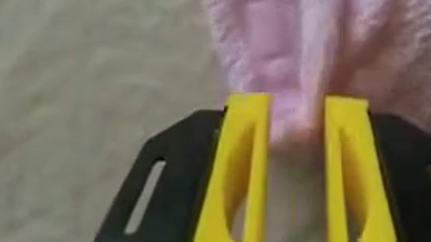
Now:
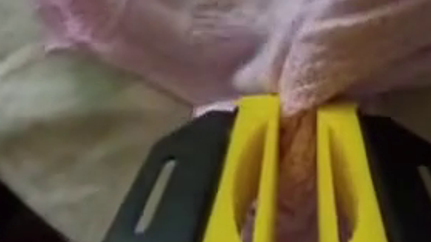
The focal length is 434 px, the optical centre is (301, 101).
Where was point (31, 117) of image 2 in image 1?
out of view
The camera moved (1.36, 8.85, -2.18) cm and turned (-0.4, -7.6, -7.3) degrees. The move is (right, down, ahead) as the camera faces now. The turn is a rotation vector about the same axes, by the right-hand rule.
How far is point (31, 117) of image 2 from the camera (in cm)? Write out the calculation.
Same point in image 1: out of view, so can't triangulate
Depth by eye ≈ 21.9 cm
